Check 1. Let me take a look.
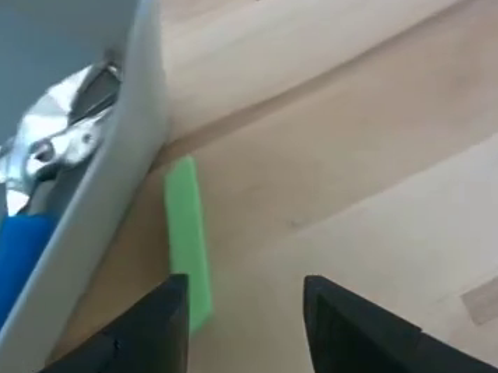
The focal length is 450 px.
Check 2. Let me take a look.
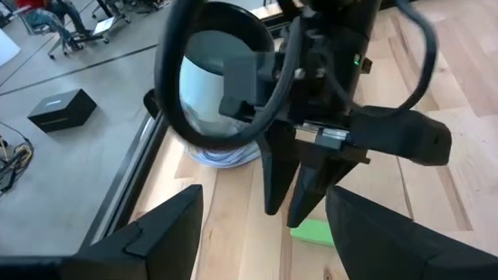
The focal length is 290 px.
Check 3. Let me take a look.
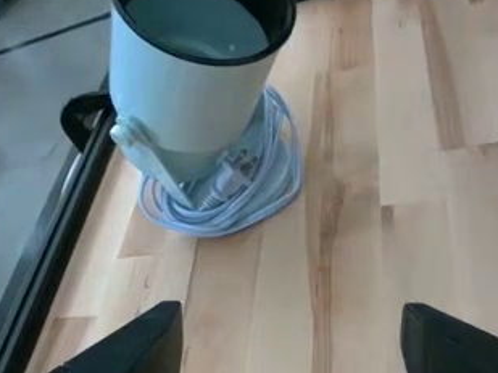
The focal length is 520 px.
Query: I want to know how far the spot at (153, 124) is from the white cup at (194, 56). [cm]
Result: They're about 6.8 cm apart.
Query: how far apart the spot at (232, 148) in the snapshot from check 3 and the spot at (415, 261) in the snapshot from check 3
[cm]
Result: It comes to 15.4 cm.
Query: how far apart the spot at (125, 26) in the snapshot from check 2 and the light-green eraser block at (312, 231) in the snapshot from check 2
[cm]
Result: It's about 440.2 cm.
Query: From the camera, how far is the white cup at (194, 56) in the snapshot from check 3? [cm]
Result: Roughly 29.9 cm.
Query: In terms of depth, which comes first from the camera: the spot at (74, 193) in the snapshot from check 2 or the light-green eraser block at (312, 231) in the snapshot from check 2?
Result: Looks like the light-green eraser block at (312, 231) in the snapshot from check 2.
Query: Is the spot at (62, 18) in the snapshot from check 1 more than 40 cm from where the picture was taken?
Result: no
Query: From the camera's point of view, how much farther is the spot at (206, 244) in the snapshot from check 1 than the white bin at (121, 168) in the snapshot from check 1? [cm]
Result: 2.9 cm.
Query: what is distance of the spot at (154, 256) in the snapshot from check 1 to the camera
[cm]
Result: Roughly 16.3 cm from the viewpoint.
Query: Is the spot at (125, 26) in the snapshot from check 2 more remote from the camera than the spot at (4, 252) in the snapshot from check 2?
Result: yes
